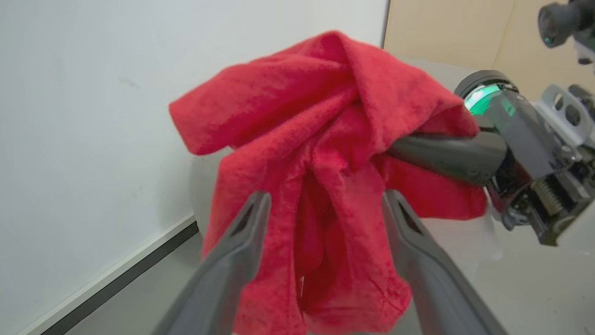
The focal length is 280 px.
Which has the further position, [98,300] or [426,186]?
[98,300]

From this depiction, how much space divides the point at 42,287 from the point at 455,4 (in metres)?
1.79

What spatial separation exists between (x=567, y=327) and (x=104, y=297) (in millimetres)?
1089

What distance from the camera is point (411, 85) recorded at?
12.4 cm

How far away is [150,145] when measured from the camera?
0.62m

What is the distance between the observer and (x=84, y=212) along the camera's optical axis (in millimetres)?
547

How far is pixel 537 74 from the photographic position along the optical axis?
1241mm

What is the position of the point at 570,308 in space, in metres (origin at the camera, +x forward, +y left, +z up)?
(0.621, -0.707, -0.365)

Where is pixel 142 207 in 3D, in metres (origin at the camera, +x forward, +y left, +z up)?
(0.648, 0.352, -0.092)

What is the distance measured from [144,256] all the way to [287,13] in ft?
2.62

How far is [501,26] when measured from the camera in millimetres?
1233

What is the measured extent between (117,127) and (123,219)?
202 millimetres

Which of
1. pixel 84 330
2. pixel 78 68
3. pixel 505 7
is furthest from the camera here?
pixel 505 7

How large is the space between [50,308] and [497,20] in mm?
1864

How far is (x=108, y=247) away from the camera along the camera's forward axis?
0.60m

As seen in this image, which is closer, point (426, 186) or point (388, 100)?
point (388, 100)

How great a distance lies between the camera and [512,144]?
0.14 meters

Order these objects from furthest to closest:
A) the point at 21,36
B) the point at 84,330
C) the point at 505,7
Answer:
the point at 505,7 → the point at 84,330 → the point at 21,36

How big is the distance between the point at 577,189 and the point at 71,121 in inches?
25.40

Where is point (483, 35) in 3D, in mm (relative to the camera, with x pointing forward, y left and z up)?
(1289, -915, 652)

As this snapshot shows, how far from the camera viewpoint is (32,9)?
0.41m

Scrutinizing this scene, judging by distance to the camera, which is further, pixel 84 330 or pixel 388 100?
pixel 84 330

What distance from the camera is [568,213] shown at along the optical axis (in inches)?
4.58
